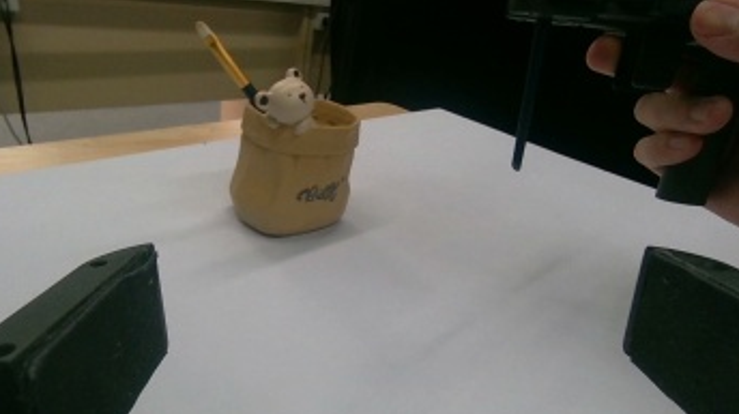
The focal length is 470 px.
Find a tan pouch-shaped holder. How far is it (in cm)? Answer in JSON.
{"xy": [291, 176], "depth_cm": 29.4}
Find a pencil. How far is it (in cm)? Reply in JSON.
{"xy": [245, 82], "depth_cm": 29.2}
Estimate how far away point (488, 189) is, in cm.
45.7
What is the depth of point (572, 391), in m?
0.240
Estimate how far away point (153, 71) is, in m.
1.542
